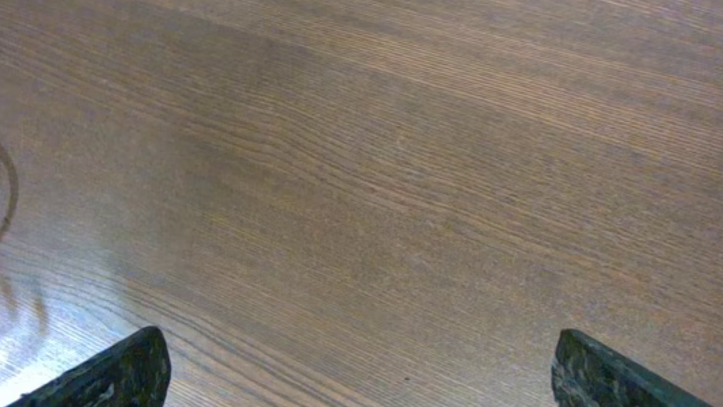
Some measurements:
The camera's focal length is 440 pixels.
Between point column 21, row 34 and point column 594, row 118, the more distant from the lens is point column 21, row 34.
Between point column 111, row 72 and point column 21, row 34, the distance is 4 inches.
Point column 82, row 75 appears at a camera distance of 16 inches.
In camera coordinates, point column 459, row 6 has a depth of 14 inches.
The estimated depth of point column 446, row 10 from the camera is 14 inches.
